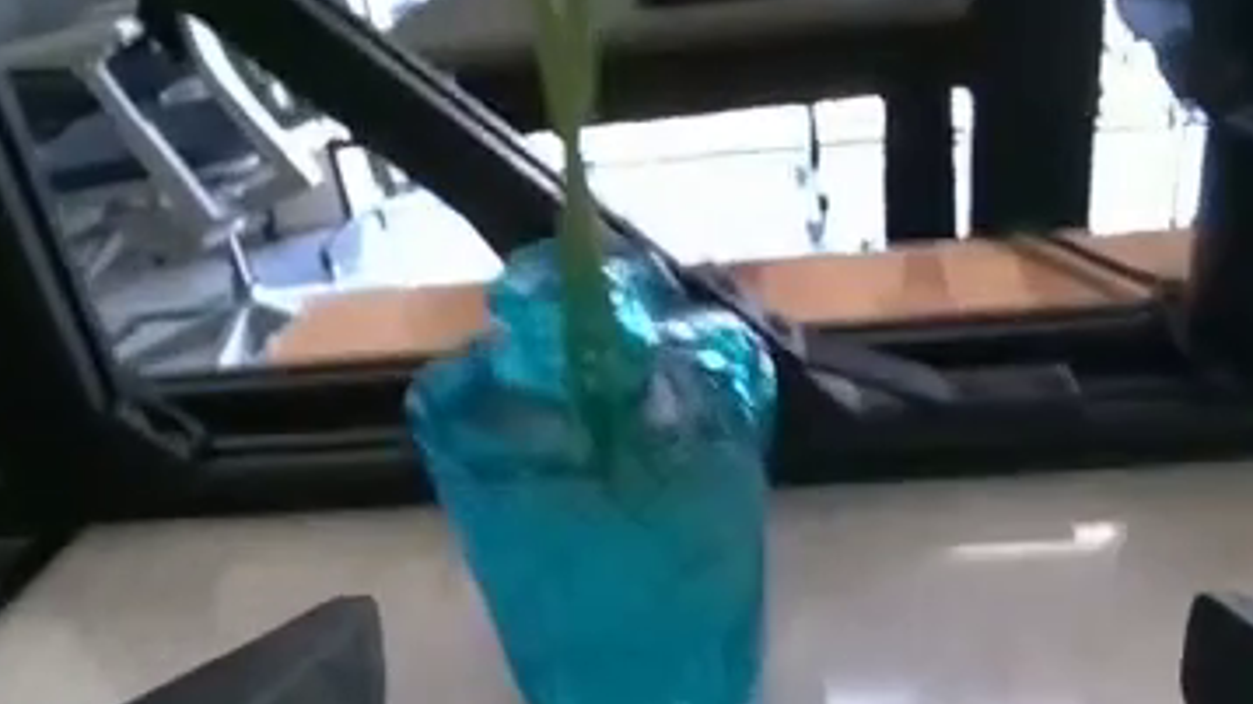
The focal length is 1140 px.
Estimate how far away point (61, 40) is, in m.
1.904
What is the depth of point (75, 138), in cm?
207.0
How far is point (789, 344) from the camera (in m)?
0.300
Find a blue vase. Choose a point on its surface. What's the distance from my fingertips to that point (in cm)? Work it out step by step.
Where the fingertips would meet: pixel (810, 639), depth ≈ 10.9 cm
Blue vase: pixel (603, 506), depth ≈ 20.7 cm
Forward = object depth − fingertip depth = 20.7 − 10.9 = 9.8 cm
Right of the fingertips ≈ -2.8 cm
Down from the fingertips ≈ -0.8 cm
Distance = √(forward² + right² + down²) = √(9.8² + (-2.8)² + (-0.8)²) = 10.2 cm
